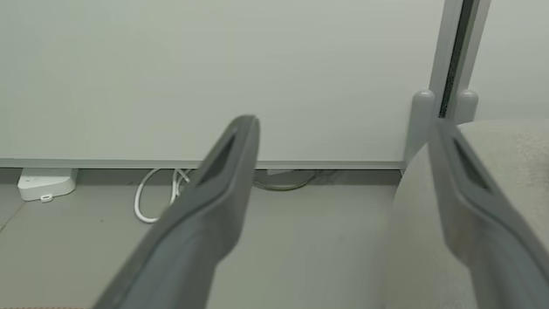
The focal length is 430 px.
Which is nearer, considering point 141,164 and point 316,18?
point 316,18

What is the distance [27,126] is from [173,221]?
85.4cm

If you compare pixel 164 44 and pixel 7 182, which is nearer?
pixel 164 44

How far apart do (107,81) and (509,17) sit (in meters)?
0.674

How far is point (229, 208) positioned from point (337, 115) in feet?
2.267

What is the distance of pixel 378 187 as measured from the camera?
0.891 meters

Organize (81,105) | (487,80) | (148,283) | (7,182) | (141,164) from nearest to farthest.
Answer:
(148,283)
(487,80)
(81,105)
(141,164)
(7,182)

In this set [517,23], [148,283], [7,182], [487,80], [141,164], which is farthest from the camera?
[7,182]

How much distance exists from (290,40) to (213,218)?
627 mm

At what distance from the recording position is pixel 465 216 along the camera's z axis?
0.253ft

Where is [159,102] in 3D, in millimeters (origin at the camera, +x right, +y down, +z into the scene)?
(-197, -92, 771)

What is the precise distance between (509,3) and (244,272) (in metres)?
0.616

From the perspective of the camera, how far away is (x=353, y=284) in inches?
27.91

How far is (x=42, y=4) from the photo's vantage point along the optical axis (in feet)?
2.221

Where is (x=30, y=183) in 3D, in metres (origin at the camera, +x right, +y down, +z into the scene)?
(-0.459, 0.052, 0.894)

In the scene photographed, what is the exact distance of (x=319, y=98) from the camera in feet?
2.439

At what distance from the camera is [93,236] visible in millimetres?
824

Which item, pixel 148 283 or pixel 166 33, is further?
pixel 166 33

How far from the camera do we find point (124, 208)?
87.6 centimetres

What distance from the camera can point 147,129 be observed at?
2.655 feet

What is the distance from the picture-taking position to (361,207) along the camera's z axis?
0.848 meters

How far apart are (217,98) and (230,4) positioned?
0.564 ft

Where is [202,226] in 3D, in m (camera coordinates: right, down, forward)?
(-0.013, 0.013, 0.081)
